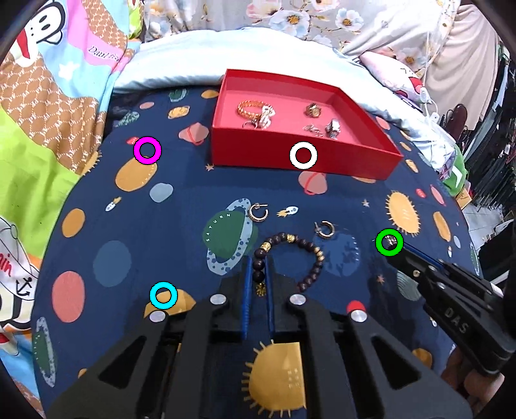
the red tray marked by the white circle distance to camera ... 8.0 inches
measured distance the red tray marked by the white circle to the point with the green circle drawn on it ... 5.5 inches
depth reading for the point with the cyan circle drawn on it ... 5.0 inches
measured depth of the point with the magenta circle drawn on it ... 8.4 inches
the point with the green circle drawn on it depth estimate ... 7.3 inches
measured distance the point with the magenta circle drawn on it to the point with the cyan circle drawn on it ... 6.9 inches
